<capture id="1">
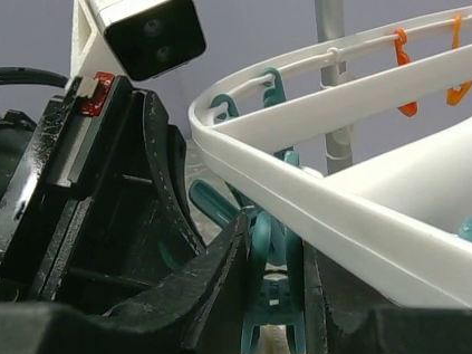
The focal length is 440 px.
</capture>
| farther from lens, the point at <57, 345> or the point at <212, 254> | The point at <212, 254>. |
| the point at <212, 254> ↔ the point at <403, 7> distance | 17.8 in. |
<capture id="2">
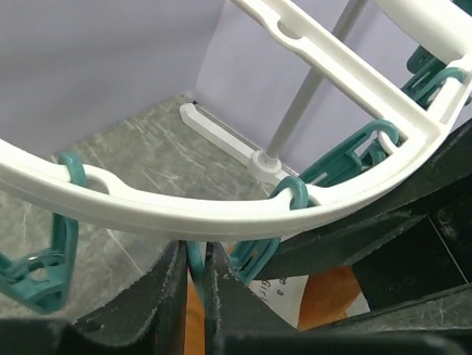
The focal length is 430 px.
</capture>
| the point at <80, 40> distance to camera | 20.6 in. |
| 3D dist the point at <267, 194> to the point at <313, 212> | 24.0 in. |
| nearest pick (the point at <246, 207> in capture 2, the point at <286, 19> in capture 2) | The point at <246, 207> in capture 2. |
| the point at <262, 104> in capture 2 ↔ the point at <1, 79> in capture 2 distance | 20.0 in. |
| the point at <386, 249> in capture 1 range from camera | 3.5 in. |
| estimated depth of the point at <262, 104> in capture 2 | 33.6 in. |
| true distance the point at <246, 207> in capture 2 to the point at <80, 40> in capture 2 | 19.1 in. |
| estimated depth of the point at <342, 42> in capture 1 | 11.0 in. |
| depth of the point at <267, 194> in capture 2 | 28.7 in. |
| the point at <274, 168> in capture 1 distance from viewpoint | 4.9 in. |
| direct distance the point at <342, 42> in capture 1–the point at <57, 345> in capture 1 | 10.9 in. |
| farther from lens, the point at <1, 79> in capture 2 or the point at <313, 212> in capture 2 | The point at <1, 79> in capture 2. |
